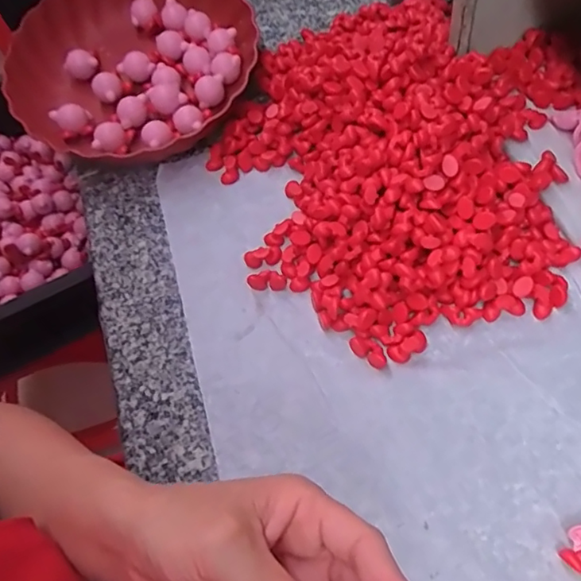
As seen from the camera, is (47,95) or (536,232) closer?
(536,232)

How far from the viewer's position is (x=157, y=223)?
0.503m

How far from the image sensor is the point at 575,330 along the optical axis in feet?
1.318

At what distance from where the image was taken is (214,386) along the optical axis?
1.386ft

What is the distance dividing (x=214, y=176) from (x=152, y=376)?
197mm

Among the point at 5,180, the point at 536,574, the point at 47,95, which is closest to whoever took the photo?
the point at 536,574

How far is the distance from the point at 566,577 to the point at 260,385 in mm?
235

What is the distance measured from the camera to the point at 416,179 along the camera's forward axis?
1.362 ft

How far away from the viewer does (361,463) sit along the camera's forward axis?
380mm

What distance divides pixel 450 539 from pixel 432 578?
2.6 centimetres

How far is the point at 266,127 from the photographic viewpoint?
50.3 cm

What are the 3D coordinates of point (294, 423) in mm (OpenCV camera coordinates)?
(3, 97, 401)

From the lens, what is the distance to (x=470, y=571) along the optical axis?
1.123 ft

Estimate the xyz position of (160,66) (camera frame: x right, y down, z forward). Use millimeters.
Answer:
(-130, -226, 553)

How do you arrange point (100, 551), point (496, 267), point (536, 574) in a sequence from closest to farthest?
point (100, 551) → point (536, 574) → point (496, 267)

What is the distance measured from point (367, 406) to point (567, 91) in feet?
1.078

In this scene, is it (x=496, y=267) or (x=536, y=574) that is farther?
(x=496, y=267)

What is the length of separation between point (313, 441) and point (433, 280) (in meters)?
0.147

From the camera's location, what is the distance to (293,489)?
9.35 inches

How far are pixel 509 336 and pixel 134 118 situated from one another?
0.397 meters

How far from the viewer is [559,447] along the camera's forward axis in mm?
367

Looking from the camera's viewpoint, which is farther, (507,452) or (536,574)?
(507,452)

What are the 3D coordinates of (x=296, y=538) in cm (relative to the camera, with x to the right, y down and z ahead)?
(0.2, 10.5, 23.3)
